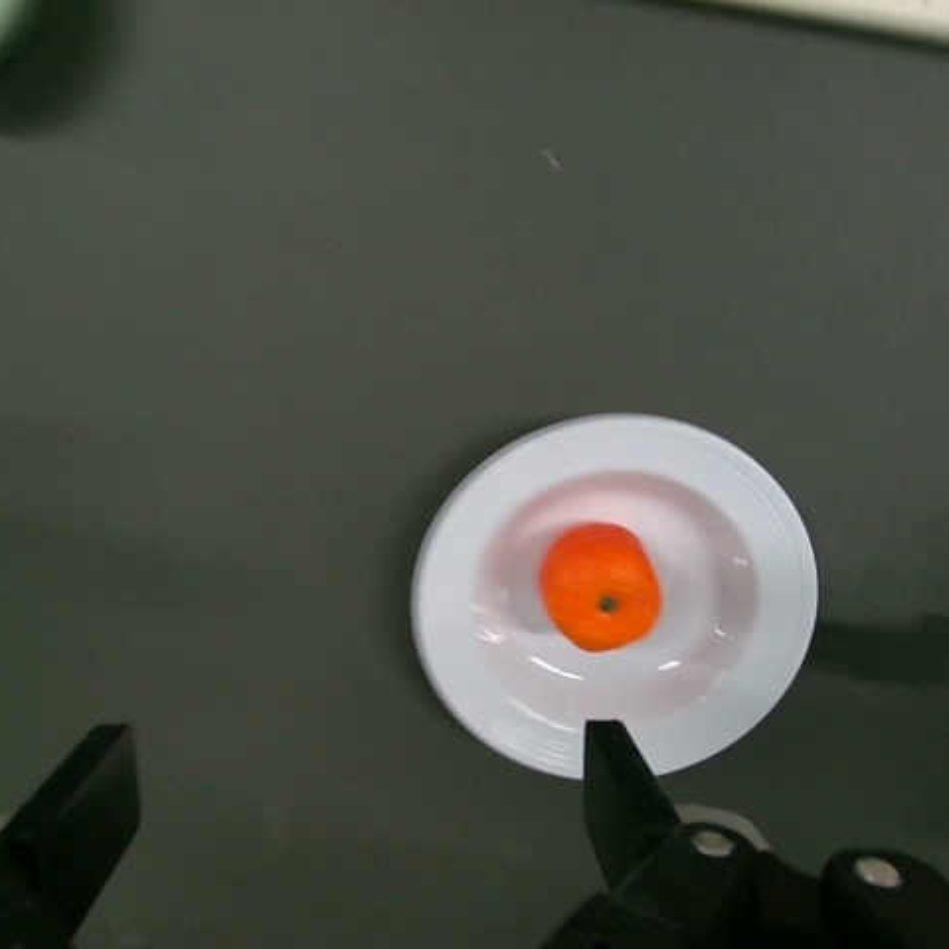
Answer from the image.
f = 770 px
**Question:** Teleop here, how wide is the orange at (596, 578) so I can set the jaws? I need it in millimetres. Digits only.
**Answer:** 59

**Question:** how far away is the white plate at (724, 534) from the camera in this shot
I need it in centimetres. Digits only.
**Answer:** 41.6

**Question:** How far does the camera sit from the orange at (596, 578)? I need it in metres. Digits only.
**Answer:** 0.393

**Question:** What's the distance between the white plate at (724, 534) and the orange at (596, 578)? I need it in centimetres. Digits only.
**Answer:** 8.2

